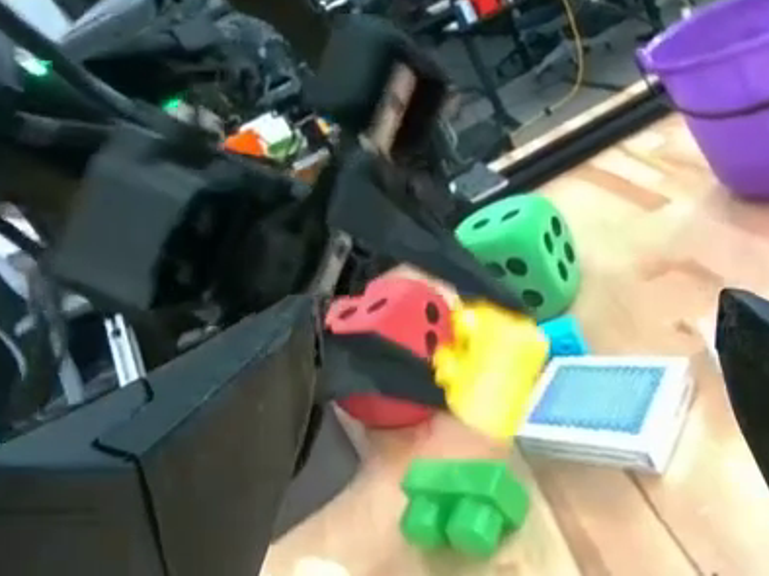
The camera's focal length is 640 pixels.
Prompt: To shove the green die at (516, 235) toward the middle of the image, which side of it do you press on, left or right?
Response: Right

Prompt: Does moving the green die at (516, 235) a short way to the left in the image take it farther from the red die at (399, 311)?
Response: No

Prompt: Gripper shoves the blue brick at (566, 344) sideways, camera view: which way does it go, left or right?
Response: Right

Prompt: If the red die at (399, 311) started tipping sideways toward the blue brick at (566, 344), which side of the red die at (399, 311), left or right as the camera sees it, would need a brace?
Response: Right

